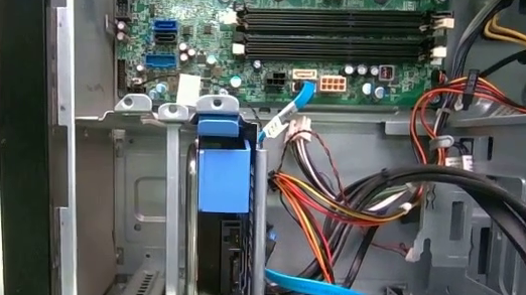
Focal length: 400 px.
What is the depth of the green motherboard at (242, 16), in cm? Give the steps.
True span ≈ 22.9 cm
Edges: (116, 16), (430, 18)
Span in the image = √((430 − 116)² + (18 − 16)²) = 314 px
Distance = focal length × true span ÷ span in the image = 400 × 22.9 ÷ 314 = 29.2 cm
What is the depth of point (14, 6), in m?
0.145
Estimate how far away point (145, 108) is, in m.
0.162
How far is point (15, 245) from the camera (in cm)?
15.3
